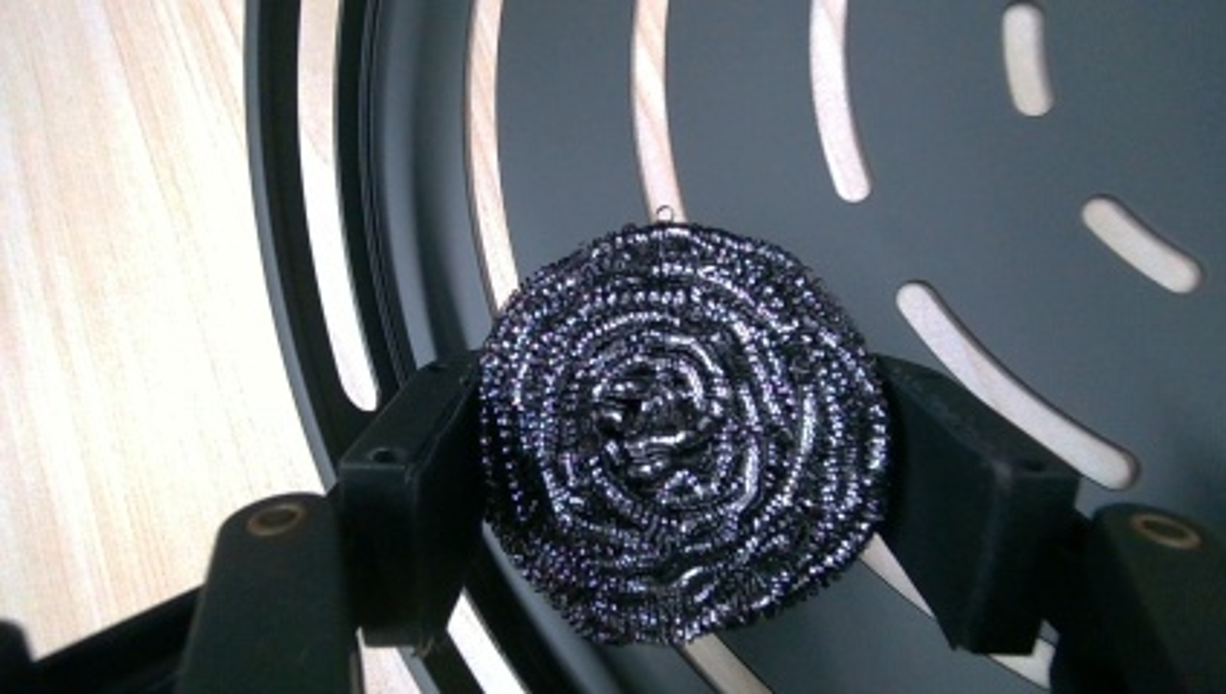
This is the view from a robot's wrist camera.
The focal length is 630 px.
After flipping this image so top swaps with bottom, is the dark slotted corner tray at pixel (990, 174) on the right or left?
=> right
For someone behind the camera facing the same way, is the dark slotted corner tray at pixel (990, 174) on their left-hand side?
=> no
